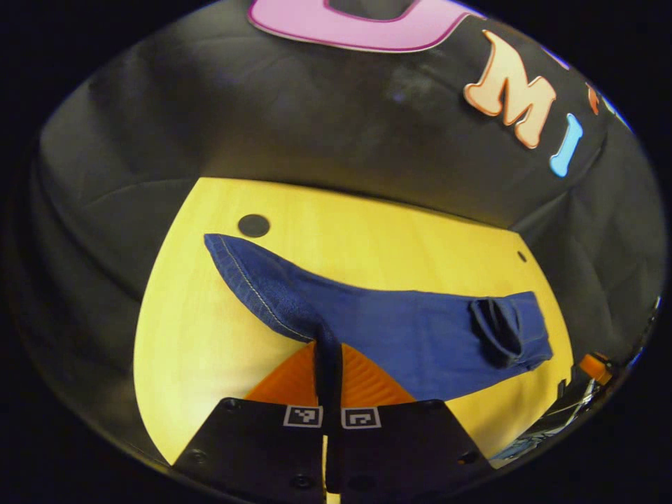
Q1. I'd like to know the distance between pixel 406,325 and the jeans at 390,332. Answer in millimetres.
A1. 31

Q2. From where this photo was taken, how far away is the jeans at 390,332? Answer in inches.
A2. 11.1

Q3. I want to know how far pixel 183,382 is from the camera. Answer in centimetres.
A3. 17.3

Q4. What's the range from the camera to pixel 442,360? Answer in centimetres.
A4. 26.2

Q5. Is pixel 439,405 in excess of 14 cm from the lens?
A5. No.

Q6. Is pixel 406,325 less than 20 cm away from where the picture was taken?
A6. No.

